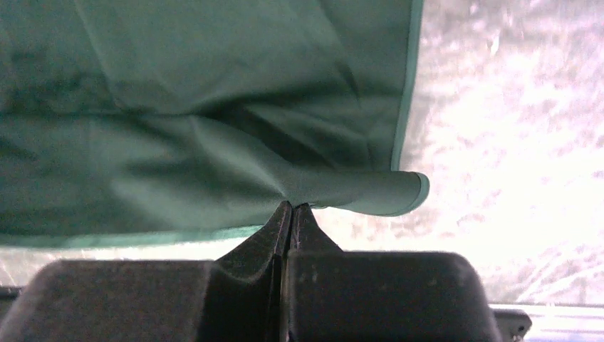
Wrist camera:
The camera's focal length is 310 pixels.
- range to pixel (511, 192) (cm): 27.8
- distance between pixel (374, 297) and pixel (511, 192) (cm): 30.5
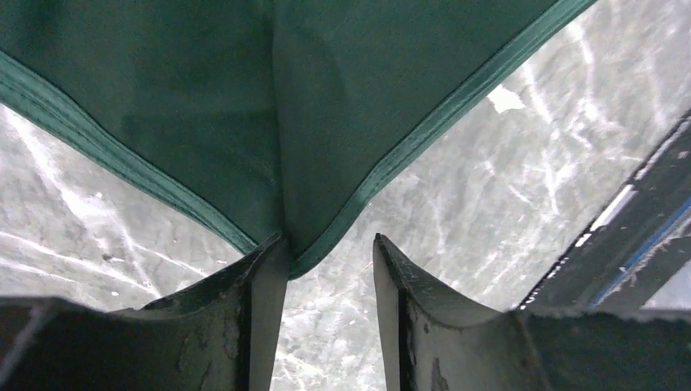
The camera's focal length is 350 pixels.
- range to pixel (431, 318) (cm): 6.1
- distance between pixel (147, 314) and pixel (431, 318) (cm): 5.1
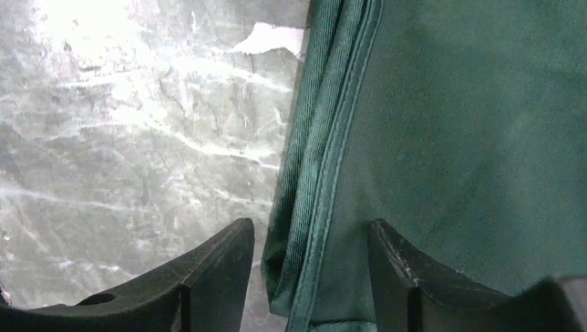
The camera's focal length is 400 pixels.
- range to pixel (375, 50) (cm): 14.4
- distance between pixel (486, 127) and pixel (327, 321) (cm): 10.4
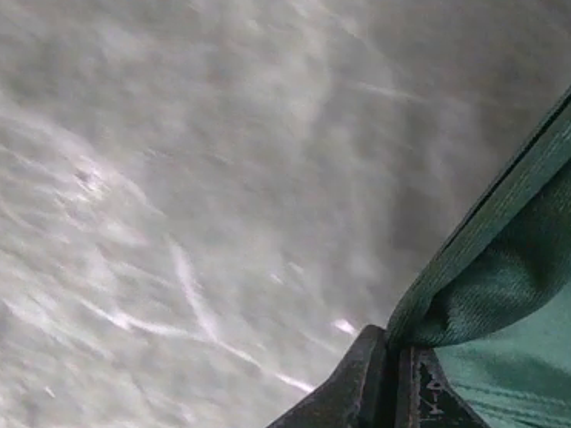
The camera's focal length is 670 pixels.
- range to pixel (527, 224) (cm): 15.6
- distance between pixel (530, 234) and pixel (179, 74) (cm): 9.0
